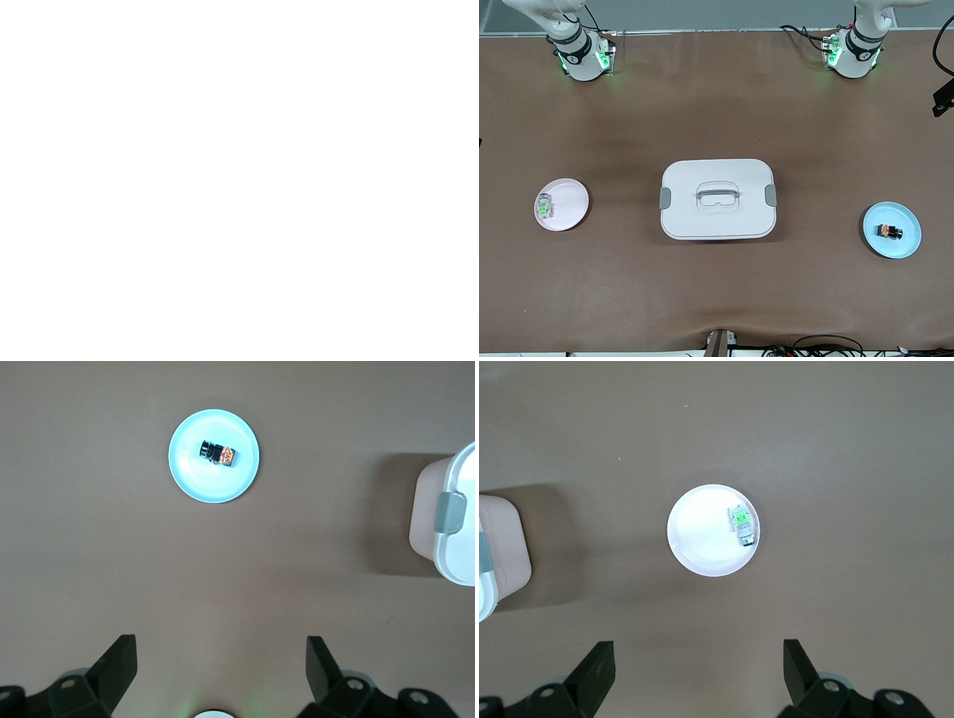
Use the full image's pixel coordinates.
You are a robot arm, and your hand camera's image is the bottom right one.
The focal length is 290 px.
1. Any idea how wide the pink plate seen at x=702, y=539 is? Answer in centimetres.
It measures about 18.5 cm.
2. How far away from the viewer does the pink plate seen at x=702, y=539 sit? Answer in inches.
Approximately 23.2 in.
